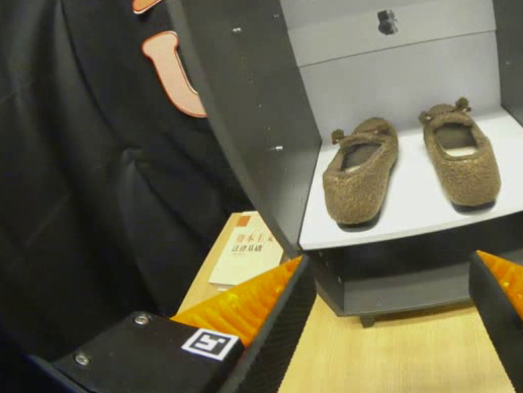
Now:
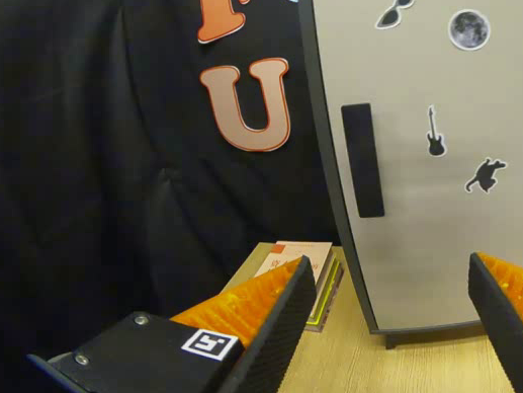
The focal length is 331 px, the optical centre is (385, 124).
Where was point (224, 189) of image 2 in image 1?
[192, 167]
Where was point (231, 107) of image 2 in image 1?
[176, 74]
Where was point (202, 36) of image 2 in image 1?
[137, 7]
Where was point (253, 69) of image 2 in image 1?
hidden
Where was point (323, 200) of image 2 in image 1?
hidden
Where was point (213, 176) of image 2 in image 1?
[179, 154]
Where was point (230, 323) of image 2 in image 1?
on the gripper
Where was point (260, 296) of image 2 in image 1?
on the gripper
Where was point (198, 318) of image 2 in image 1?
on the gripper
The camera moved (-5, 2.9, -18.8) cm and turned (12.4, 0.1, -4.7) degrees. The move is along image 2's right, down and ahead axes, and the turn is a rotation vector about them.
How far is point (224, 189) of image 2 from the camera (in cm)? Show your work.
In image 1: (192, 167)
Lens distortion: too large to triangulate
Depth by eye ~ 101.3 cm
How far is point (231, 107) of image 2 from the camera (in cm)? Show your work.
In image 1: (176, 74)
Lens distortion: too large to triangulate
Depth by eye ~ 92.5 cm
